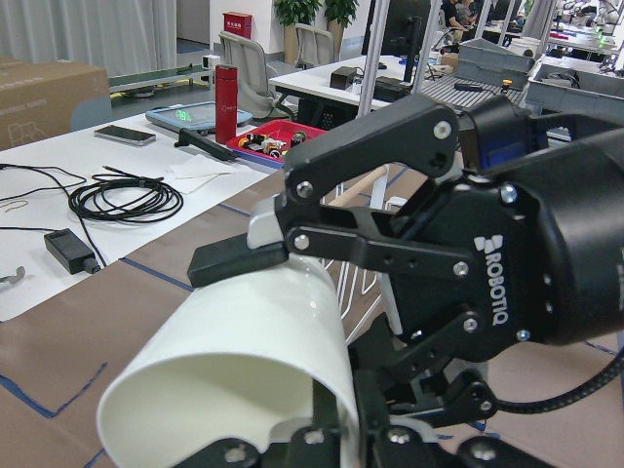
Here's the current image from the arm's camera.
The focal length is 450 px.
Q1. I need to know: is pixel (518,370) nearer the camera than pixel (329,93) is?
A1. Yes.

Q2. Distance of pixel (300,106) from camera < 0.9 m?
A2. No.

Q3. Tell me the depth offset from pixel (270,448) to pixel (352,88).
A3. 2.02 m.

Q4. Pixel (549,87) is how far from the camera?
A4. It's 1.82 m away.

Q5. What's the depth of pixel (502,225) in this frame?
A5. 0.16 m from the camera.

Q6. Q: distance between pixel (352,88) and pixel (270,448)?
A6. Somewhere around 2.16 m.

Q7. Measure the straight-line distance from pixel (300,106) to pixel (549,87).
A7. About 1.10 m.

